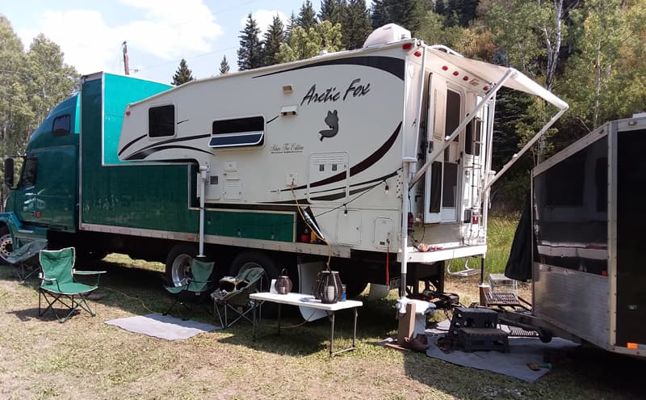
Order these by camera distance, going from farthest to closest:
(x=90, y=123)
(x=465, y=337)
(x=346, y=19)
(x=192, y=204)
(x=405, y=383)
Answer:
(x=346, y=19) → (x=90, y=123) → (x=192, y=204) → (x=465, y=337) → (x=405, y=383)

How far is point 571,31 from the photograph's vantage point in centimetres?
2353

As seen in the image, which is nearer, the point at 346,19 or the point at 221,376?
the point at 221,376

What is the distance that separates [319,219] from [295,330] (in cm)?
143

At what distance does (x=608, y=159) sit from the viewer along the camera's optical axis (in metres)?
3.94

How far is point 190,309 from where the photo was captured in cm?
705

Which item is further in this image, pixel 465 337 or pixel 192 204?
pixel 192 204

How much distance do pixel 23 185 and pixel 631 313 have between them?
1070 cm

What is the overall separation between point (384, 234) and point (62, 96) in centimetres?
3539

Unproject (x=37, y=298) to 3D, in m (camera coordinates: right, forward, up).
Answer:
(-4.36, 7.48, -1.51)

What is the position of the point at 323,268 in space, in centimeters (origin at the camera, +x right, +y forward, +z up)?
(1, 642, -90)

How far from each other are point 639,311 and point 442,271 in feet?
9.78

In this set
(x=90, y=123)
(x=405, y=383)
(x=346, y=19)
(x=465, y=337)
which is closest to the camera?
(x=405, y=383)

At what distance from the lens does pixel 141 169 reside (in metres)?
7.81

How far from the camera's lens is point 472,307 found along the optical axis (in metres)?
5.64

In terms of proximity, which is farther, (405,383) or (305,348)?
(305,348)

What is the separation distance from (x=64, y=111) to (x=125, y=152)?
6.62 ft

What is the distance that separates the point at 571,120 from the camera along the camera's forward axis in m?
23.2

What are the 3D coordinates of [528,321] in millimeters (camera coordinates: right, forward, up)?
(2191, 5215, -1291)

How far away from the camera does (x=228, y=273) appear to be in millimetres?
7172

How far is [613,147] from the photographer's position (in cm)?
389

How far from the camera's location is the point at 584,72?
21.8 metres

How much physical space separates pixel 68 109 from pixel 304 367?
7.18 metres
